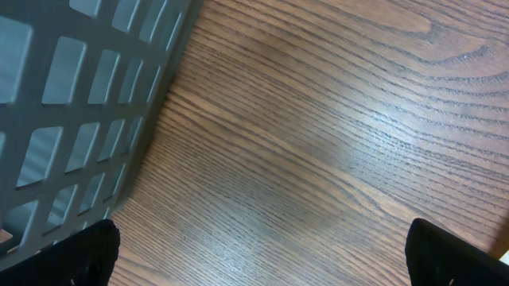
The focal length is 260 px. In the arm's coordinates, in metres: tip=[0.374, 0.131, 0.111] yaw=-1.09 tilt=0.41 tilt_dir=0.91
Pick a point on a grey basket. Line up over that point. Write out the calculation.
Grey basket: pixel (91, 51)
Spot straight below the gripper: (280, 172)
Gap right in the image ~ -0.084 m
Gap up in the image ~ 0.074 m
Image right, in the arm's axes = (cos(yaw), sin(yaw)) = (cos(-1.09), sin(-1.09)) = (0.462, -0.887)
Image up, in the arm's axes = (-sin(yaw), cos(yaw)) = (0.887, 0.462)
Move = gap right * image right + gap up * image up = -0.084 * (0.462, -0.887) + 0.074 * (0.887, 0.462) = (0.027, 0.109) m
Target = tip + move = (0.374, 0.131) + (0.027, 0.109) = (0.401, 0.240) m
Distance to move = sqrt(0.027**2 + 0.109**2) = 0.112 m
Lined up before moving (within 0.02 m)? 0.112 >= 0.02, so no
